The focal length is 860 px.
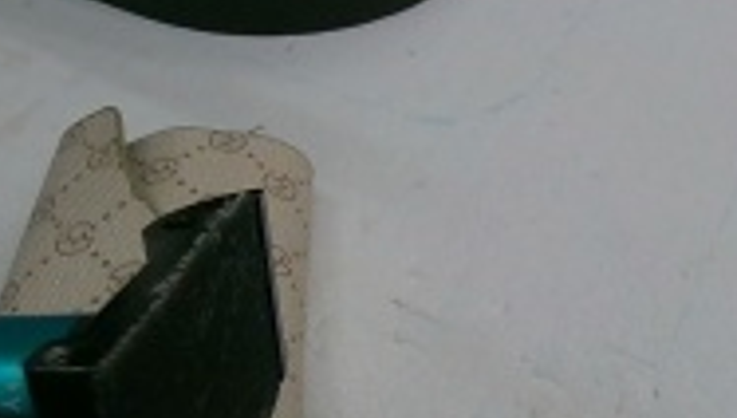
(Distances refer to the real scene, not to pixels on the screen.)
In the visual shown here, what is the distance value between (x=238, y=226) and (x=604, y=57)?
0.695 ft

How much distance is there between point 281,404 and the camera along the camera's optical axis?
17.3 centimetres

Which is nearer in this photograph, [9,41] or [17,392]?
[17,392]

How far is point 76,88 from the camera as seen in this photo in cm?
27.5

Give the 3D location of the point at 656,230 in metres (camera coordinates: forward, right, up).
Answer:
(0.225, 0.078, -0.006)

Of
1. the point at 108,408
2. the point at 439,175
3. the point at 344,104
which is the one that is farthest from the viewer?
the point at 344,104

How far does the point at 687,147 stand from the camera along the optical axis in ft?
0.82

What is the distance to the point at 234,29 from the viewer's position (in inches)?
11.53

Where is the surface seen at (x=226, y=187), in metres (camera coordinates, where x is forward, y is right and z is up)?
(0.206, -0.031, 0.004)

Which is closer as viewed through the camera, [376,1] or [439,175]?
[439,175]

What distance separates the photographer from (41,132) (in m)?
0.26

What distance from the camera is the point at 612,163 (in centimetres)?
24.5

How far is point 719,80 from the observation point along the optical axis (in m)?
0.27

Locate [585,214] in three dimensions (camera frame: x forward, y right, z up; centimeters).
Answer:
(23.0, 6.0, -0.1)

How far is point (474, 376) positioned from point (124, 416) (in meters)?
0.13

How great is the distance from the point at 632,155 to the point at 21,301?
0.16m

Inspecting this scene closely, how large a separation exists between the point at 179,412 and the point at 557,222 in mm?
160

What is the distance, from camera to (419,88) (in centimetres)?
27.2

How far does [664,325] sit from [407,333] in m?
0.06

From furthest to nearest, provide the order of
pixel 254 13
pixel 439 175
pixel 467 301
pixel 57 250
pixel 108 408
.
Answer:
pixel 254 13, pixel 439 175, pixel 467 301, pixel 57 250, pixel 108 408

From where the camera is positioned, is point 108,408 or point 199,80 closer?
point 108,408

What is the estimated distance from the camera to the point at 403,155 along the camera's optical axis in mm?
250

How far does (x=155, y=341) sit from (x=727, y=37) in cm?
26.7
